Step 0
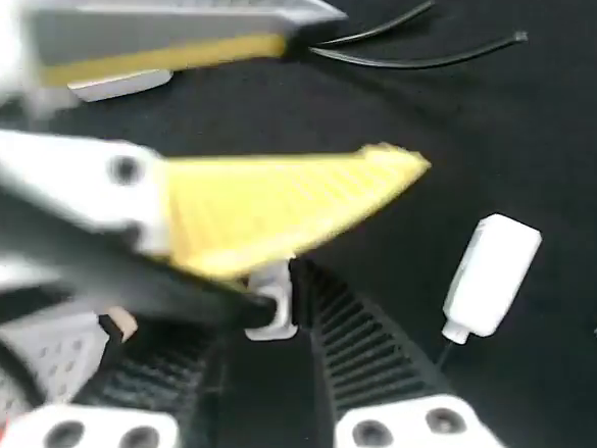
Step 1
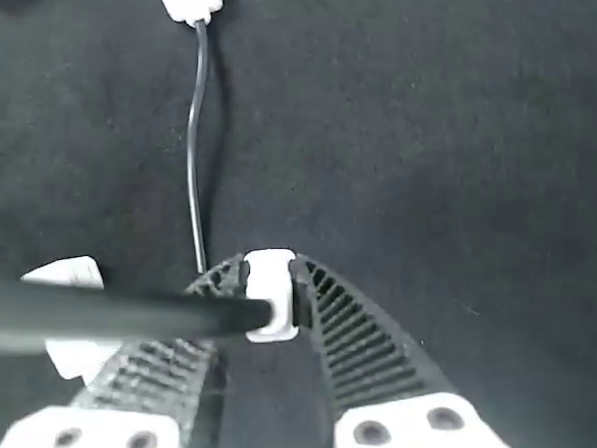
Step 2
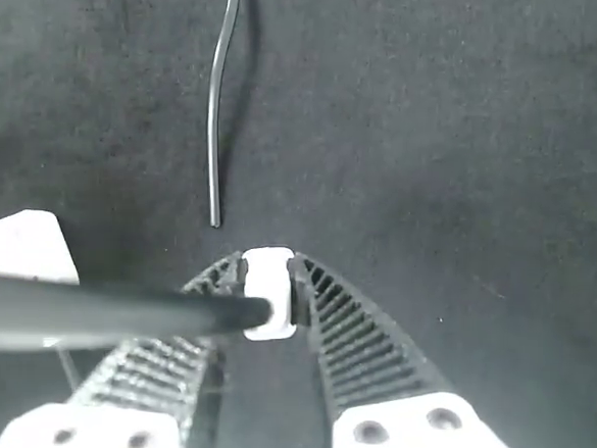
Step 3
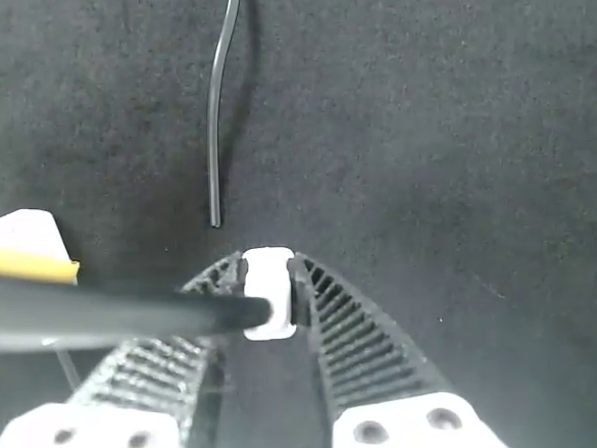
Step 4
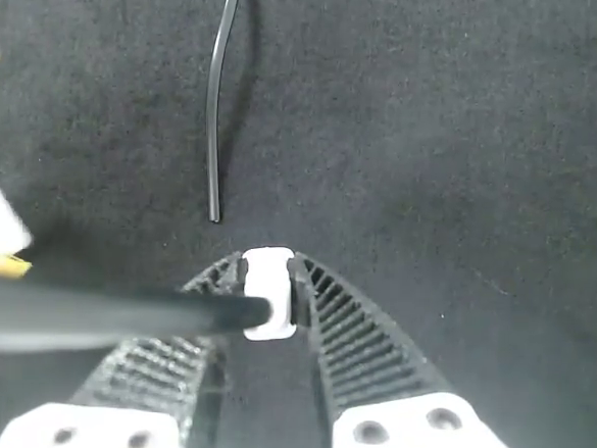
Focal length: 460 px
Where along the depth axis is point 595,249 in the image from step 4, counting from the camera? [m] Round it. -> 0.21 meters
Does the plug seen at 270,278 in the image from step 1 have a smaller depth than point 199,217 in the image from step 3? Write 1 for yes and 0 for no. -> 1
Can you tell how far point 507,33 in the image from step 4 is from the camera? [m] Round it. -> 0.21 meters
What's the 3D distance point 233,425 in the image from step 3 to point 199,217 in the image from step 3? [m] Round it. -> 0.09 meters
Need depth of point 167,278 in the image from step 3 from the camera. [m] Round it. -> 0.21 meters
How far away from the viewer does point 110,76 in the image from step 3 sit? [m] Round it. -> 0.21 meters
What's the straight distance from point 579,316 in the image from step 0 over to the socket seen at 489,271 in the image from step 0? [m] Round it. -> 0.06 meters
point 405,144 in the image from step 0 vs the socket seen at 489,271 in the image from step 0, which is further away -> point 405,144 in the image from step 0
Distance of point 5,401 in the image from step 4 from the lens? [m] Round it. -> 0.20 meters
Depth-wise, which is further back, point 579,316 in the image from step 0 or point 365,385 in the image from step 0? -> point 579,316 in the image from step 0
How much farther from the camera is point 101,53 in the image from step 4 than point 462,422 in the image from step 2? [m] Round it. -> 0.13 meters
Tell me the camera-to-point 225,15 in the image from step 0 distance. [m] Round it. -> 0.10 meters
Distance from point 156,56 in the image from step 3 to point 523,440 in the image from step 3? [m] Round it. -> 0.24 meters
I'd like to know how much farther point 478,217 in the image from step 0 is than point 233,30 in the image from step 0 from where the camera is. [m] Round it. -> 0.12 meters
